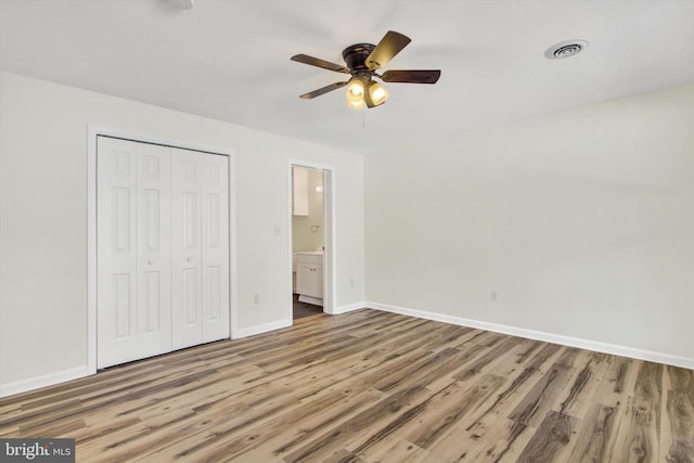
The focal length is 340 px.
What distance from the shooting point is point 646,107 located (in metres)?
3.12

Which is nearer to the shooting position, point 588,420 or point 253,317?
point 588,420

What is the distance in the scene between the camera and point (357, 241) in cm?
543

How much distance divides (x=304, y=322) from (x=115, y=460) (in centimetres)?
284

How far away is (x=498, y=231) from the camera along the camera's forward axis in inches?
159

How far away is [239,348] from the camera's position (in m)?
3.55

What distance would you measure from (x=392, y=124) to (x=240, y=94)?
171cm

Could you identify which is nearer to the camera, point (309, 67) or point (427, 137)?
point (309, 67)

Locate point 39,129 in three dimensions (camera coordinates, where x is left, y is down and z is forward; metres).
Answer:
(2.47, -0.82, 2.72)

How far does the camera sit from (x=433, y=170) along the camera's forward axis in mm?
4645

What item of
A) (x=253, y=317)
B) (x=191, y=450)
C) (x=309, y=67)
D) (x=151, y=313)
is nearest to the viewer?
(x=191, y=450)

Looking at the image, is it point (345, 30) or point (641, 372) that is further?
point (641, 372)

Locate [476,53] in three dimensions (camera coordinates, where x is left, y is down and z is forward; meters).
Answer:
(-0.92, -1.26, 2.40)

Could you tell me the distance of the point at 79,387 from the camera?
2.68m

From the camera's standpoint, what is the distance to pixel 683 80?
288 centimetres

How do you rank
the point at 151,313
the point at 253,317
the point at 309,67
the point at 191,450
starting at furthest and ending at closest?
the point at 253,317, the point at 151,313, the point at 309,67, the point at 191,450

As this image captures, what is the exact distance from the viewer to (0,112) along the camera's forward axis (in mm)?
2564

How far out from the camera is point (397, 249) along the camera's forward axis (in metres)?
5.07

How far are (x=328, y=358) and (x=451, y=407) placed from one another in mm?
1290

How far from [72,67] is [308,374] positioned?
302 cm

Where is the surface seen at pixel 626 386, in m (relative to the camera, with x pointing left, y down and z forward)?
(-2.15, 1.20, 2.61)

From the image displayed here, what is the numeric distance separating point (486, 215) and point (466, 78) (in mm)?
1869

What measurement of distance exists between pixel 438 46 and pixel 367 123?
64.2 inches
